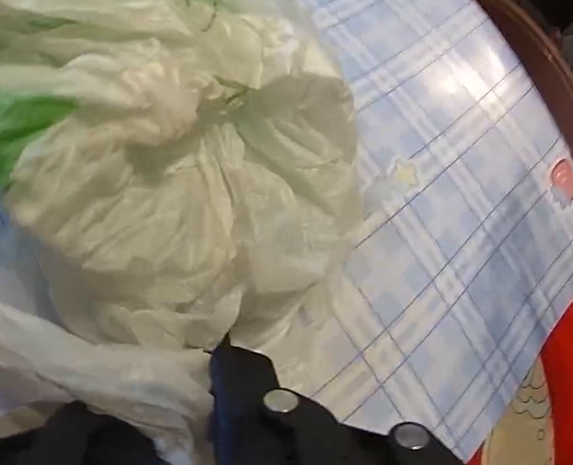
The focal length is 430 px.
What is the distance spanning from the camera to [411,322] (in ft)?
0.567

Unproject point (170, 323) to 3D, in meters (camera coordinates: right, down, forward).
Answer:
(-0.027, 0.022, 0.096)

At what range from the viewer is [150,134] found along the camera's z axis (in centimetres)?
8.6

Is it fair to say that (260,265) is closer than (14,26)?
No

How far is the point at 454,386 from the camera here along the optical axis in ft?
0.561

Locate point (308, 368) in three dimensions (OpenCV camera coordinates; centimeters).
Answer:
(1.0, 4.9, 14.9)

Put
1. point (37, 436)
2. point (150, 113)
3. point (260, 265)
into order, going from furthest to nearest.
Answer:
point (260, 265) → point (150, 113) → point (37, 436)

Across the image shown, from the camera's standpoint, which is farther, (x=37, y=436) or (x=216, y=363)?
(x=216, y=363)

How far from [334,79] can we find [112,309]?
8.6cm

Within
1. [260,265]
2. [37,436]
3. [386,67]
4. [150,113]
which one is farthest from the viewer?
[386,67]

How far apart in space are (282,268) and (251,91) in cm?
4.9

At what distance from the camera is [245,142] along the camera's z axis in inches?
4.54

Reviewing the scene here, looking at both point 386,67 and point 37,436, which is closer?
point 37,436

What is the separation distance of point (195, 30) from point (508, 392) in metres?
0.207

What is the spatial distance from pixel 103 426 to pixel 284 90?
3.66 inches

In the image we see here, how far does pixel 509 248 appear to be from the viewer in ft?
0.695

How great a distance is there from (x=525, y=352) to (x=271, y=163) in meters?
0.176

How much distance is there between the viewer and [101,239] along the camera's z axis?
8.5 centimetres

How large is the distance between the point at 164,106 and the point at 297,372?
0.338ft

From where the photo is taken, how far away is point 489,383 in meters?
0.179

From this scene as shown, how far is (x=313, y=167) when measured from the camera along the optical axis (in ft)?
0.404

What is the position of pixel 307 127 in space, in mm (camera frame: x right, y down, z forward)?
(7, -30, 120)

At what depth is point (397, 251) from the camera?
0.599 ft
